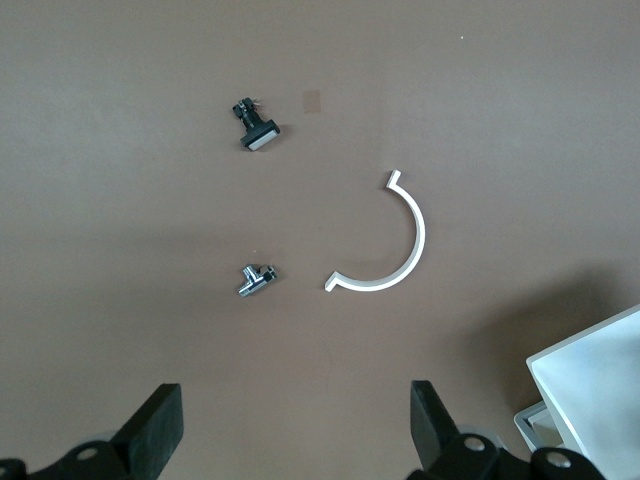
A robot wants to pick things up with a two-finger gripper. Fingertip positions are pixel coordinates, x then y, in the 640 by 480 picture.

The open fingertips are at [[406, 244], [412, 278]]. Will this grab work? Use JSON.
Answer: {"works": false, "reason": "slips"}

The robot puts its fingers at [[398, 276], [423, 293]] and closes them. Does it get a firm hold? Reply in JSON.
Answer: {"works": false, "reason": "finger_hits_object"}

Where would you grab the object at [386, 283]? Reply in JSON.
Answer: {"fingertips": [[401, 254], [420, 265]]}

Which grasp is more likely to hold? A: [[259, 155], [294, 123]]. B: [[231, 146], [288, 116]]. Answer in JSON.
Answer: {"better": "B", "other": "slips"}

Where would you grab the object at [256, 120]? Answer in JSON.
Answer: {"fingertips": [[231, 140], [285, 113]]}

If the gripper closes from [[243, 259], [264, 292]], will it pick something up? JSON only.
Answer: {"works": true}

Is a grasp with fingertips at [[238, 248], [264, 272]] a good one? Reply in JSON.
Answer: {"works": false, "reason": "finger_hits_object"}

